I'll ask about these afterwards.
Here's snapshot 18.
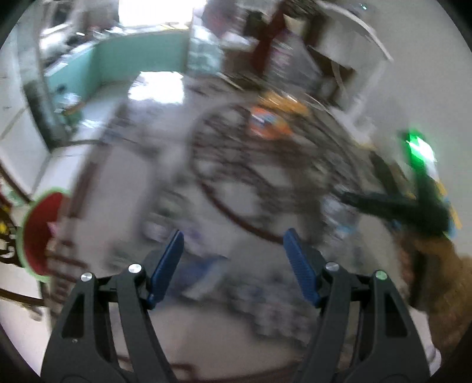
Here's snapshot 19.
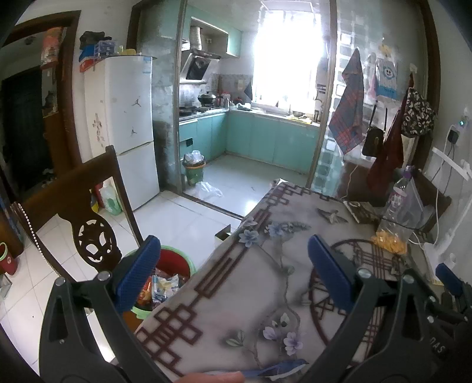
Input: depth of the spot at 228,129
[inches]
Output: 114.6 inches
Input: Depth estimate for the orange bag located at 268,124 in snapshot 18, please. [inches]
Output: 14.1 inches
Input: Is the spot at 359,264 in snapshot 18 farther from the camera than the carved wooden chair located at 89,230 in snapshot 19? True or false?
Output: False
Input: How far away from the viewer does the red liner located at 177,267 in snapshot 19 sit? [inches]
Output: 20.5 inches
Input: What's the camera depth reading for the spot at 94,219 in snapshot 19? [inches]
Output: 17.9 inches
